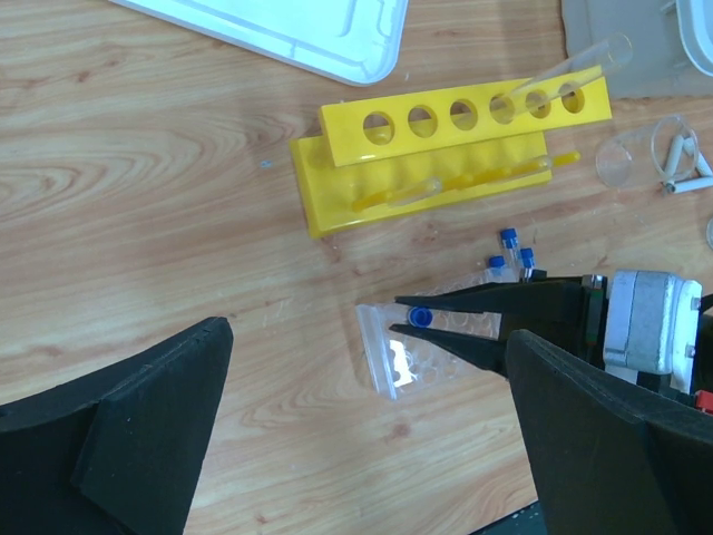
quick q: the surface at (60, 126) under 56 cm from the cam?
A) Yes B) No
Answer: A
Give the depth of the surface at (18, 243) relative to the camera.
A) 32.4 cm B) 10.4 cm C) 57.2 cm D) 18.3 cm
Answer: A
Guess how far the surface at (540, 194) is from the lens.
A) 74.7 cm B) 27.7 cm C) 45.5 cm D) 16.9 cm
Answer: C
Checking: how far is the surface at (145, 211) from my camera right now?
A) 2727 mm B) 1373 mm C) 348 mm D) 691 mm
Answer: C
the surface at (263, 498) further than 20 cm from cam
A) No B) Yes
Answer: B
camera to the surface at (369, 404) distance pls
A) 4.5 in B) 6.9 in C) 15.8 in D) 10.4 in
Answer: C
